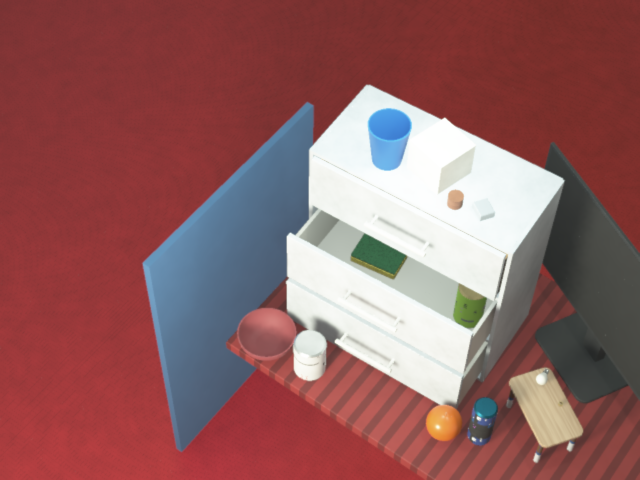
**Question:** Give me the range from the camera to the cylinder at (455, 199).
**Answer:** 2.47 m

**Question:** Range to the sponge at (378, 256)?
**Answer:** 2.79 m

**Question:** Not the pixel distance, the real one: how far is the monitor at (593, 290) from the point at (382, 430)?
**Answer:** 0.57 m

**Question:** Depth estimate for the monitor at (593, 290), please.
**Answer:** 2.71 m

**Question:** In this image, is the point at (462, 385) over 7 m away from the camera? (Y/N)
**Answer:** N

